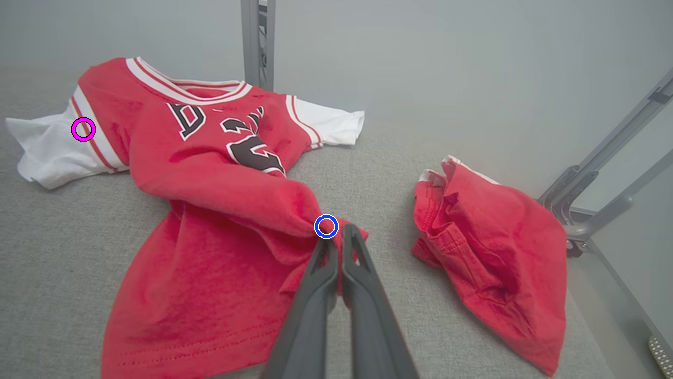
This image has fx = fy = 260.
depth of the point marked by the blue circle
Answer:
95 mm
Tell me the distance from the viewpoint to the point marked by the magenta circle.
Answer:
212 mm
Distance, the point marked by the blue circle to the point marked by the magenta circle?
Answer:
247 mm
